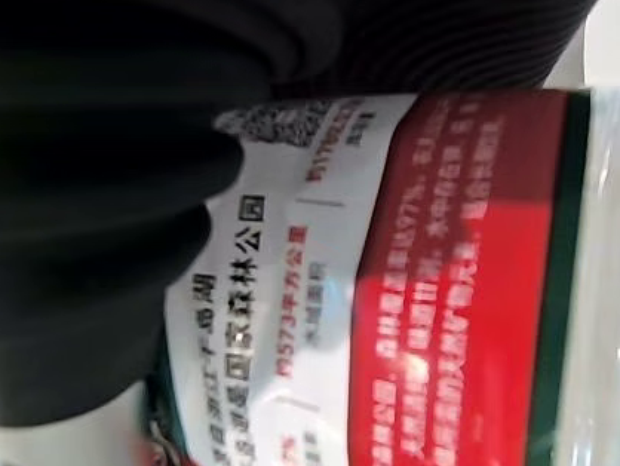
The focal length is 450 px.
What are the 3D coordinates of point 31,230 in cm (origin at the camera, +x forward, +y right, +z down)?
(5.1, -2.9, 0.0)

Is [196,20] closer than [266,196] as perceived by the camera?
Yes

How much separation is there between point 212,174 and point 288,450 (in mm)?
43

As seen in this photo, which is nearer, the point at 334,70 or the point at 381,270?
the point at 381,270

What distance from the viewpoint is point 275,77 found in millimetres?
64

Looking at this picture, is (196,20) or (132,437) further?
(132,437)

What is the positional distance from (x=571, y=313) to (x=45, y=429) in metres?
0.075

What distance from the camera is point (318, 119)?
76 millimetres

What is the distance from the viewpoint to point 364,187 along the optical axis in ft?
0.216

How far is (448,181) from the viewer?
62 mm

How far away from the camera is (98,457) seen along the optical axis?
7.3 centimetres

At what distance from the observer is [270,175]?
2.85 inches

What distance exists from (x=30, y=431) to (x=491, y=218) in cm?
7.3

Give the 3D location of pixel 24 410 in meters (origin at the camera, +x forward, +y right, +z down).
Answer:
(0.066, -0.040, 0.025)

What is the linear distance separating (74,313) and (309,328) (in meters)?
0.030

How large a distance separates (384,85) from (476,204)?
3.5 centimetres

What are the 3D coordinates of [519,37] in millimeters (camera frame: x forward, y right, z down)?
(80, 38, -35)

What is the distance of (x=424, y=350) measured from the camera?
5.8cm

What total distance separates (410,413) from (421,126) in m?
0.041

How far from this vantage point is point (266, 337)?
0.069 metres

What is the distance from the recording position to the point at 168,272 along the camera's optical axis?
0.063 meters
